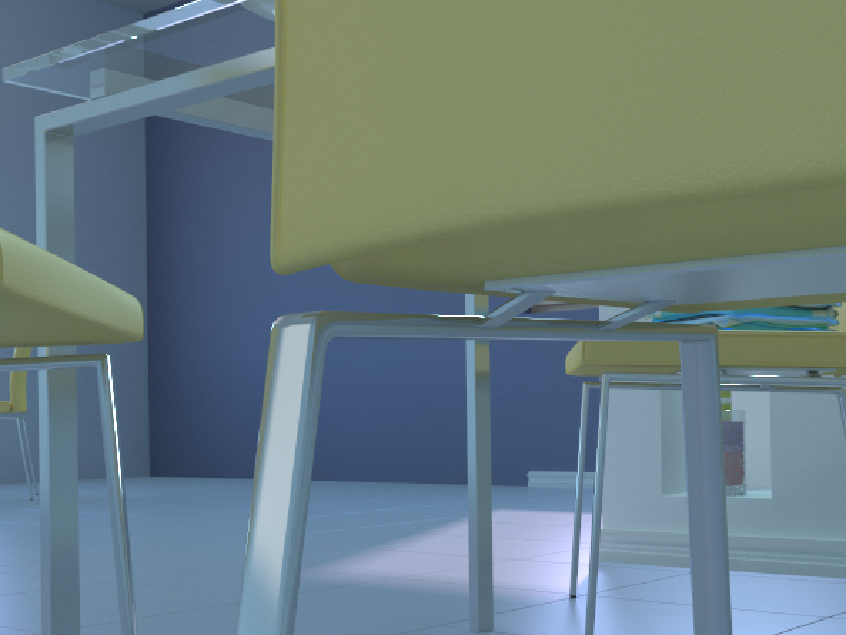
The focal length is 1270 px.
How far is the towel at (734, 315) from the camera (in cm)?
172.5
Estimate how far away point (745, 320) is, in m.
1.71
